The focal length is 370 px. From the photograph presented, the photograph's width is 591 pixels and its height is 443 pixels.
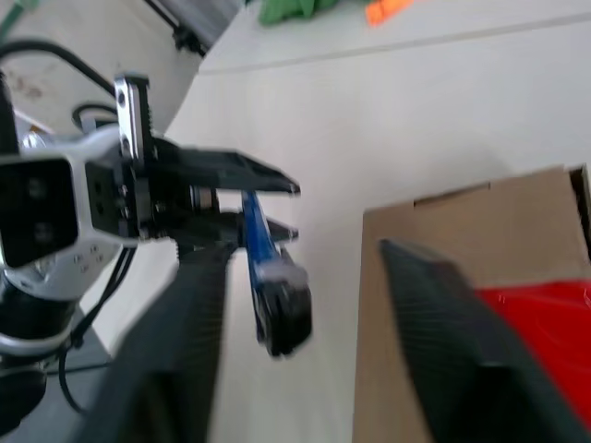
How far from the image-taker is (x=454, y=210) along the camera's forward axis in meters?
0.160

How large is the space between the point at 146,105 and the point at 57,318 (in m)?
0.184

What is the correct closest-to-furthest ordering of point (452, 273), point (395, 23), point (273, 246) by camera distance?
point (452, 273), point (273, 246), point (395, 23)

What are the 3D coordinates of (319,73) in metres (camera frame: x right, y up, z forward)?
(0.034, 0.168, 0.418)

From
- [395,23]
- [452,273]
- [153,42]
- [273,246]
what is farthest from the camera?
[153,42]

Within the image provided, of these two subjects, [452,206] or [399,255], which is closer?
[399,255]

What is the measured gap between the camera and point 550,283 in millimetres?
124

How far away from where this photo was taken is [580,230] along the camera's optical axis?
0.126 metres

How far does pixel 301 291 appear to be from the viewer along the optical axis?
0.349 ft

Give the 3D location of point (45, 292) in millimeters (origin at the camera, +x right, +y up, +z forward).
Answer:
(-160, -48, 238)

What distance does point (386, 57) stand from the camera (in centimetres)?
35.5

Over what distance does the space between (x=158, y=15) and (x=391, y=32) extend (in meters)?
0.781

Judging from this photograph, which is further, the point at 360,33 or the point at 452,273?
the point at 360,33

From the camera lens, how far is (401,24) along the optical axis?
0.367 m

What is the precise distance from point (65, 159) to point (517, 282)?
0.189m

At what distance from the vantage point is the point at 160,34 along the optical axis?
37.20 inches

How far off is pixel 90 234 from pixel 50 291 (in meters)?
0.095

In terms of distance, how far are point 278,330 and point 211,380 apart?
0.025 m

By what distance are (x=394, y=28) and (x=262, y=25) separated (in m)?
0.284

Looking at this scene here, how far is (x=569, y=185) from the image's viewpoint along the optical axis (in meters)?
0.134

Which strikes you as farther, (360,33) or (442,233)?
(360,33)

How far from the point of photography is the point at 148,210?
6.89 inches

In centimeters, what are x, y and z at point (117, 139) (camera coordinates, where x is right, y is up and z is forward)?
(-8.7, 4.1, 18.4)
